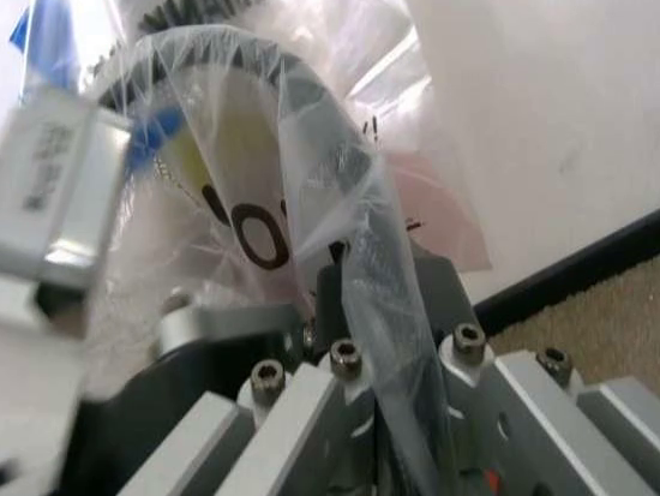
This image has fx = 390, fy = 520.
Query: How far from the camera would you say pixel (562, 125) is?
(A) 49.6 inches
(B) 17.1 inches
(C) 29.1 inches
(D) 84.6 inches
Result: B
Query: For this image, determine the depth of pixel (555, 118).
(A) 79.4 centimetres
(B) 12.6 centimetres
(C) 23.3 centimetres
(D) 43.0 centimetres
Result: D
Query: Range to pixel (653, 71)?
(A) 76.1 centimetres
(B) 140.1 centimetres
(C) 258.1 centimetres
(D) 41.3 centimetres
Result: D
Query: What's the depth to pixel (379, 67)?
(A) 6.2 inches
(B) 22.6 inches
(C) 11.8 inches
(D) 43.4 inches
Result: C
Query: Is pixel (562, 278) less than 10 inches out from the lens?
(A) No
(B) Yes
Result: A
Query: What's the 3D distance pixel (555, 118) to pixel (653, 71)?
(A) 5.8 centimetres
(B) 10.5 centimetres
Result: B
